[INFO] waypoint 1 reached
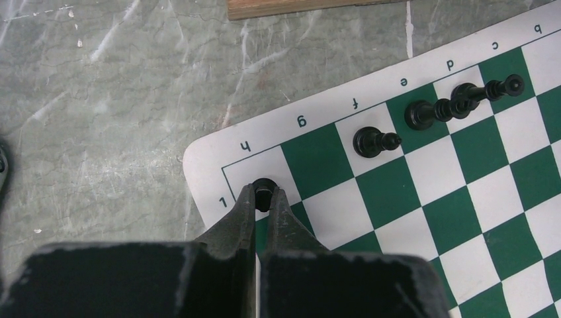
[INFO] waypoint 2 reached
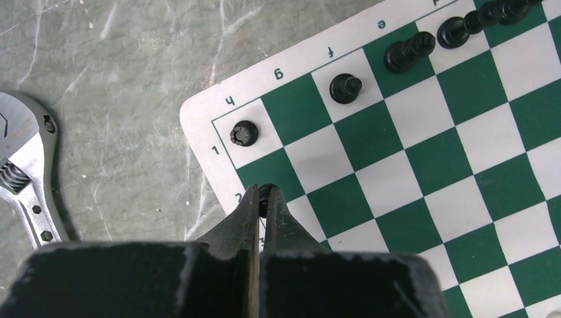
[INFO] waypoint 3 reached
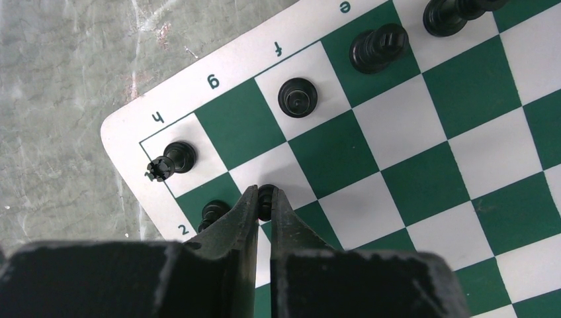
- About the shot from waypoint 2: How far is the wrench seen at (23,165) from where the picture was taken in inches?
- About 7.6 inches.
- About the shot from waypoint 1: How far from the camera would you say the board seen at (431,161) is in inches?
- About 7.5 inches from the camera.
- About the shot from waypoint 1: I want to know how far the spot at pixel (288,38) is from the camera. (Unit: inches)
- It's 6.8 inches away.
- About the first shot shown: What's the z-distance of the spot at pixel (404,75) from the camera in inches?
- I'd say 7.3 inches.
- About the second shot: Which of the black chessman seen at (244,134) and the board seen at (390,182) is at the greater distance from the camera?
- Probably the board.
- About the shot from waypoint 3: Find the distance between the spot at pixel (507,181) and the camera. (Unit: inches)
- 5.8 inches from the camera.
